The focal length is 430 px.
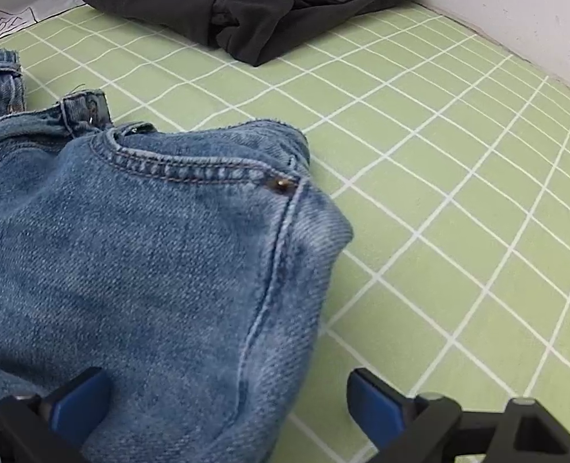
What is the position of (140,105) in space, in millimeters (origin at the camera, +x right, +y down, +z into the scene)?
(-98, -89, 278)

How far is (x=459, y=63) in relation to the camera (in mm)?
370

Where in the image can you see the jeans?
(85, 243)

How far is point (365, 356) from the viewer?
0.179 metres

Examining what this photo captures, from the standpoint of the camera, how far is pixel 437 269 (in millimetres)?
212

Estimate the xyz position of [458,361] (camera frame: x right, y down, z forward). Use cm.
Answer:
(8.2, 5.8, 18.1)

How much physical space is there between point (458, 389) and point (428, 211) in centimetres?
10.4

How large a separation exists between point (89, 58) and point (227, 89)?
0.138 metres

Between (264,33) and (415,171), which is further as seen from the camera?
(264,33)

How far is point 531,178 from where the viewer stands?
27.2cm

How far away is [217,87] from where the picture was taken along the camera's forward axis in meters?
0.296

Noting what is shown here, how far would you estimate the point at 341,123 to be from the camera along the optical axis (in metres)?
0.280

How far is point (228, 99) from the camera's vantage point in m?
0.287

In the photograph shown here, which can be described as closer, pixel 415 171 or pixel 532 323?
pixel 532 323

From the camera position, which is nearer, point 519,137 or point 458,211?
point 458,211

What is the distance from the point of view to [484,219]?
239mm

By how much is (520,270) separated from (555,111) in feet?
0.756

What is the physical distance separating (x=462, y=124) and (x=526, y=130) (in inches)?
2.73
